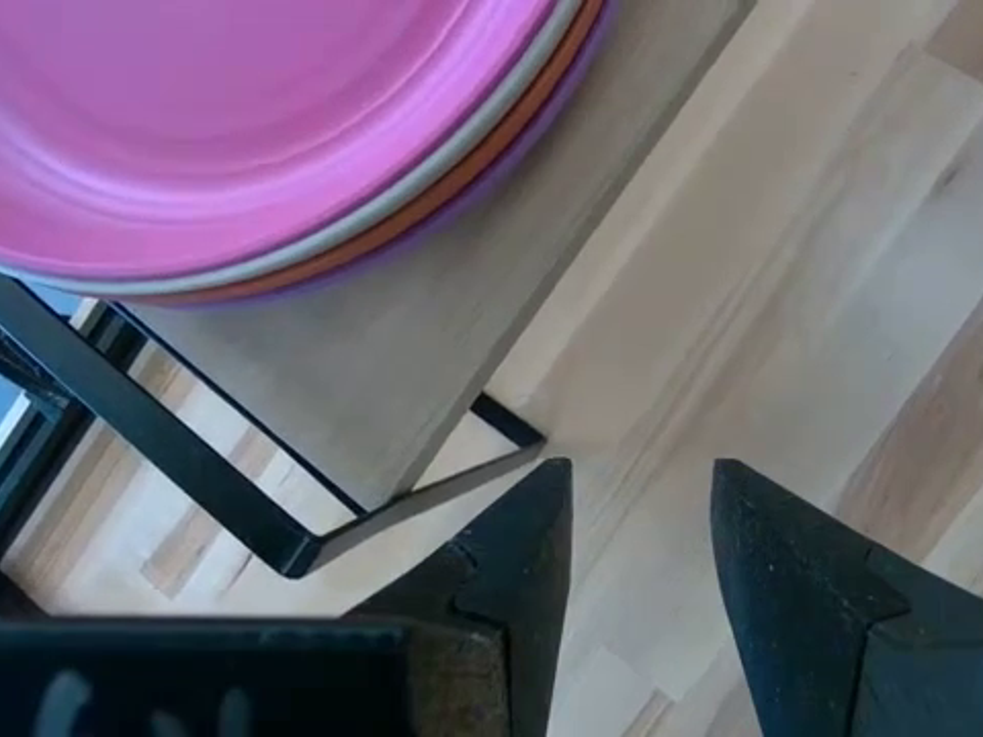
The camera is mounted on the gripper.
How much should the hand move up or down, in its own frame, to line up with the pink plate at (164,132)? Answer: Up 56 mm
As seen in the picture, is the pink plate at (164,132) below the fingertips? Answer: No
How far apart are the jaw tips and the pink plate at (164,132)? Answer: Around 128 mm
